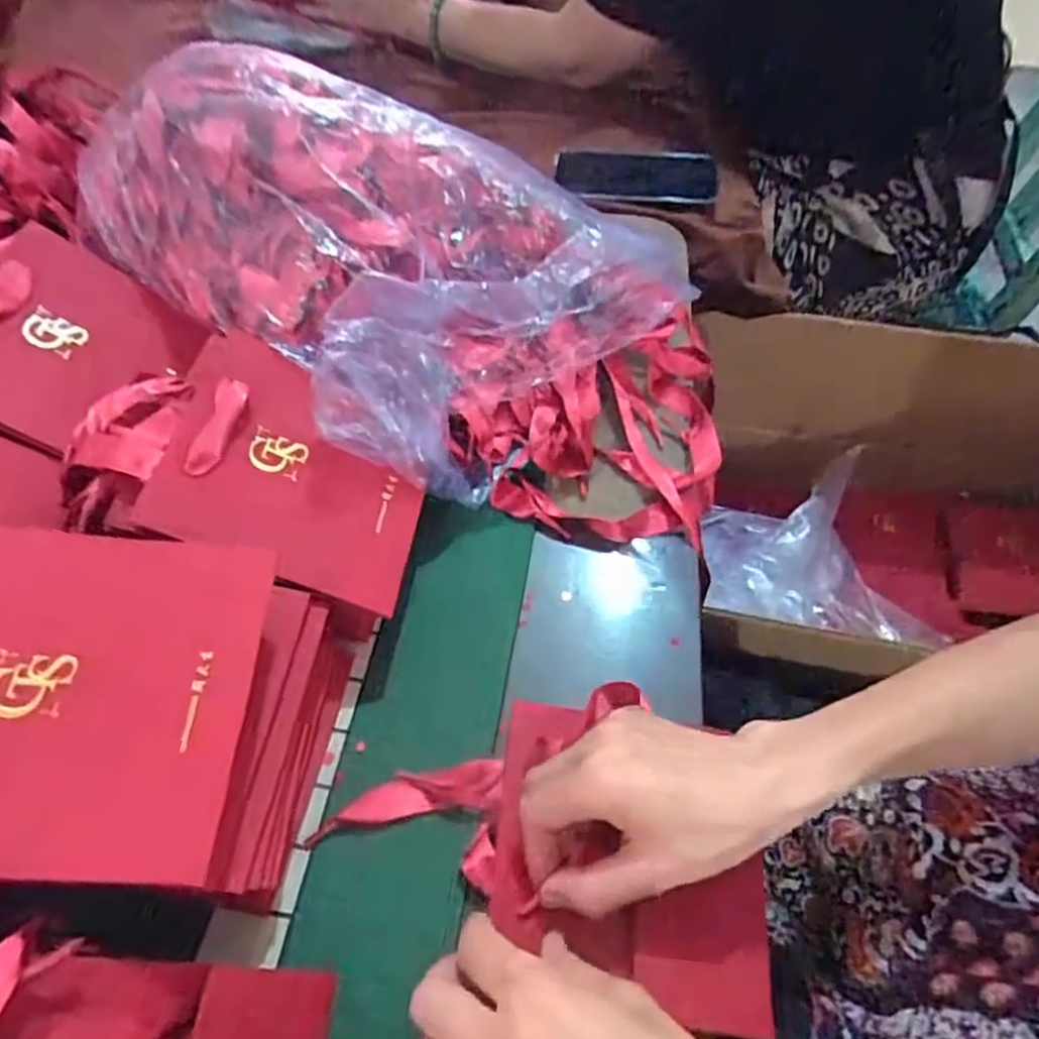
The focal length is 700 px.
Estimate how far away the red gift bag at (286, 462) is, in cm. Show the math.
Endpoints: (177, 425), (419, 517)
Actual size ~ 15.1 cm
Size in pixels = sqrt((419 - 177)**2 + (517 - 425)**2) = 259 px
Depth = focal length * actual size / size in pixels = 700 * 15.1 / 259 = 40.8 cm
